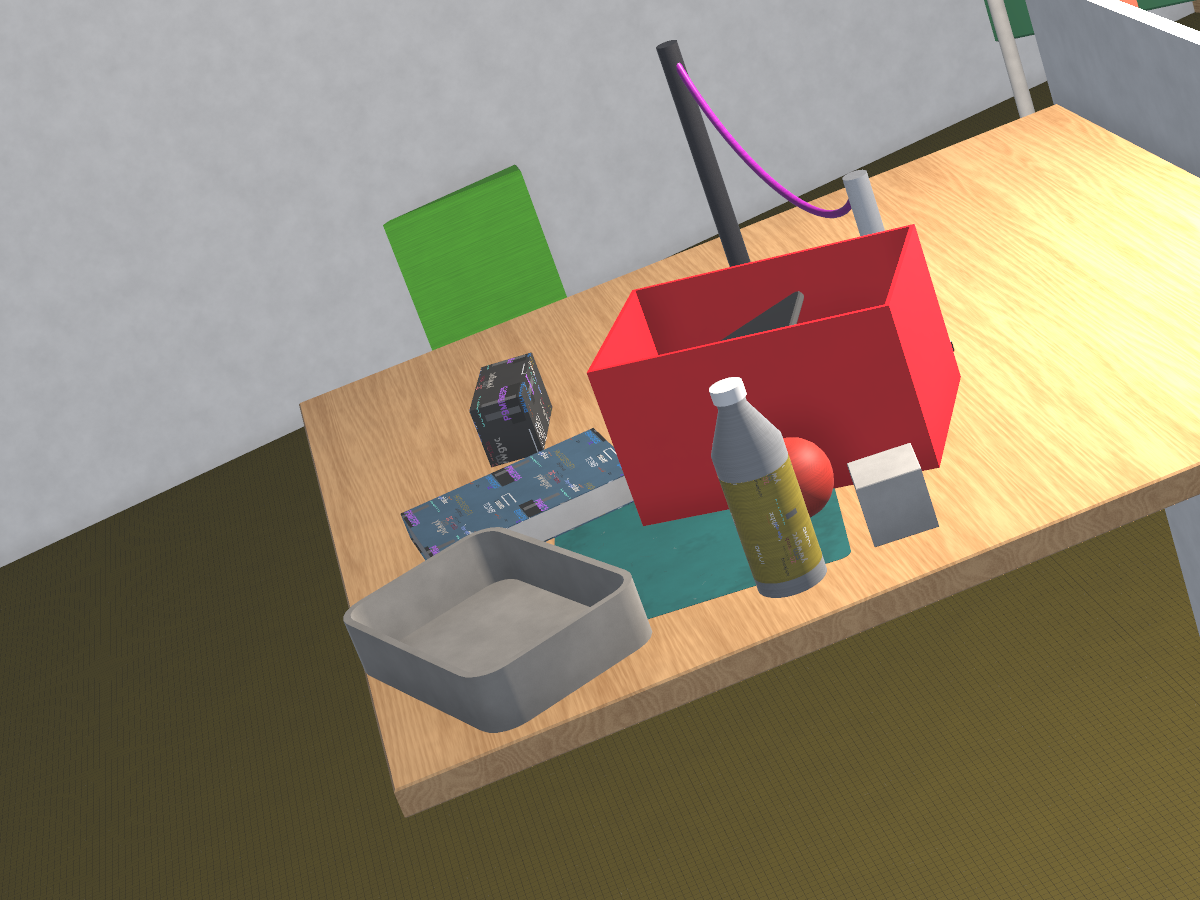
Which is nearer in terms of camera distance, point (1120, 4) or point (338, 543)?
point (338, 543)

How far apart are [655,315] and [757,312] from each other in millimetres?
106

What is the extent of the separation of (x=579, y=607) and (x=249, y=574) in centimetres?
272.9

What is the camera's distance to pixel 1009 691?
349.7 cm

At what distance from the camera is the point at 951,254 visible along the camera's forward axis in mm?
2739

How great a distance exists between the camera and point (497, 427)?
2.602m

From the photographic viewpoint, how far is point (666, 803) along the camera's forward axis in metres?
3.535

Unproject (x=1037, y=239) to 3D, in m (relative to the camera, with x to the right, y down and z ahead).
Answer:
(0.490, -0.236, 2.691)

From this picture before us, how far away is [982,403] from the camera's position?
2.346 meters

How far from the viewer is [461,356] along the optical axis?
2.988m

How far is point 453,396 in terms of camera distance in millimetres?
2867

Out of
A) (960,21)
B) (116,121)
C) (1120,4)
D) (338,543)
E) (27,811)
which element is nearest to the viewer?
(338,543)

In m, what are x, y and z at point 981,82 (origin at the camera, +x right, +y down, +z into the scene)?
(0.948, -0.913, 5.975)

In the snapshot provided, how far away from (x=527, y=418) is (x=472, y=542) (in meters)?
0.302

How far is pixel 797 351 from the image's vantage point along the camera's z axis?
222.8 centimetres

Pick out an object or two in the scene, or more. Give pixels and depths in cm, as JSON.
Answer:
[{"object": "box", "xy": [511, 409], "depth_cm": 259.3}, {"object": "bin", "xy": [493, 622], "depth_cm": 226.3}]

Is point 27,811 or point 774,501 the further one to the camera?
point 27,811

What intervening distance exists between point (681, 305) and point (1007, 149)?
0.733 metres
